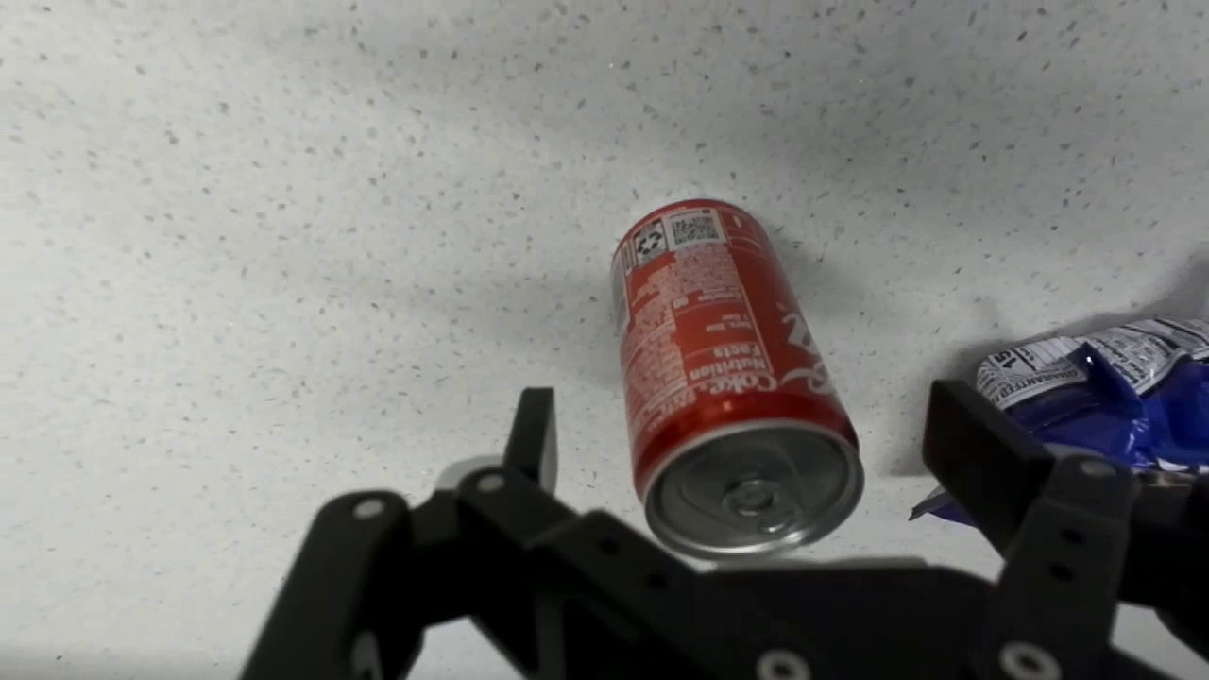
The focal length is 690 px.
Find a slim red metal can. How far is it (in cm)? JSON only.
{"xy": [726, 348], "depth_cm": 16.9}
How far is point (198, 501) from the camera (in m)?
0.311
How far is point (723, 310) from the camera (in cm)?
18.0
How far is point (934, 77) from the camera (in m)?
0.210
